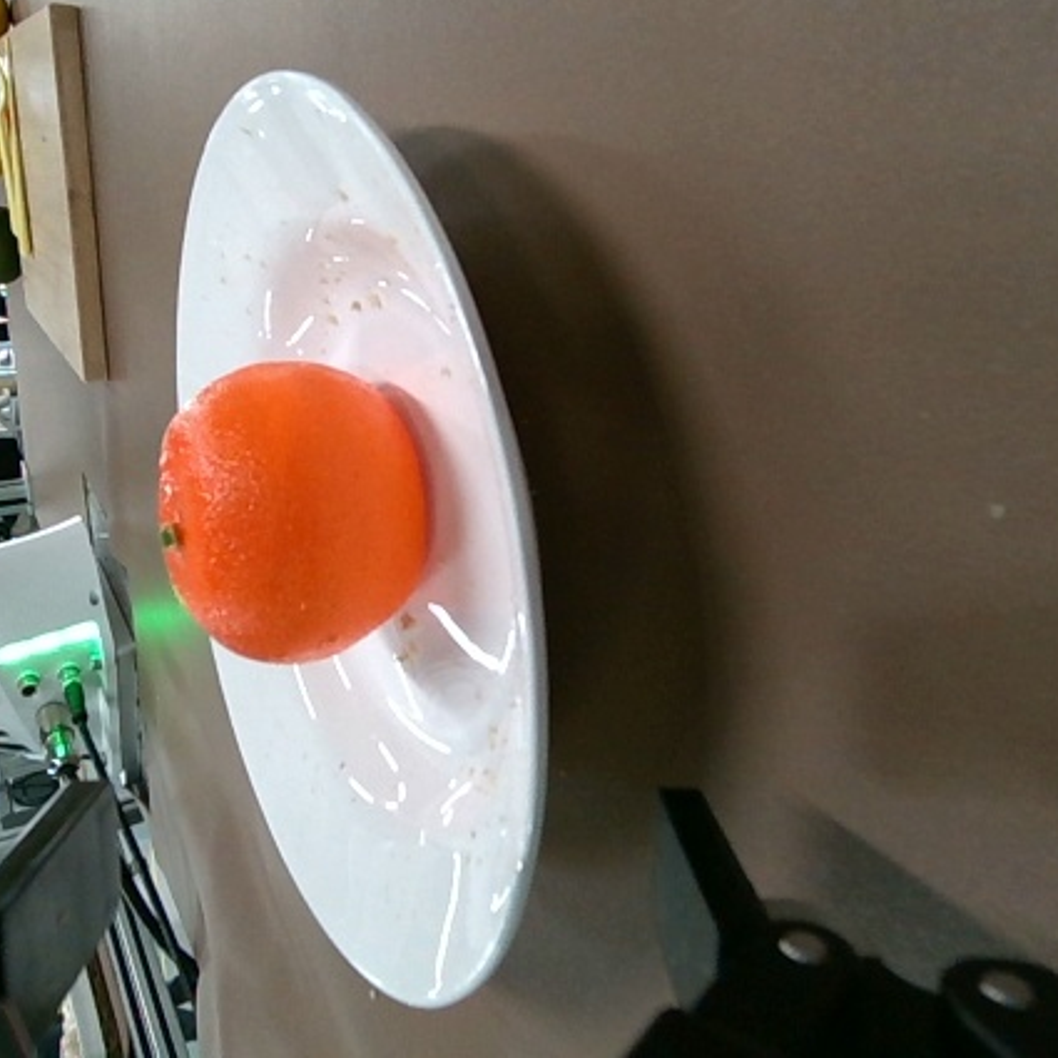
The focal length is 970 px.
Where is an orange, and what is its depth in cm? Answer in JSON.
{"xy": [290, 466], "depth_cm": 21.5}
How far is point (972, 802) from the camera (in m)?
0.13
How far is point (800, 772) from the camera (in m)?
0.15
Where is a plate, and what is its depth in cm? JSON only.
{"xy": [394, 753], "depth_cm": 25.9}
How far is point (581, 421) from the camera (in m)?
0.19
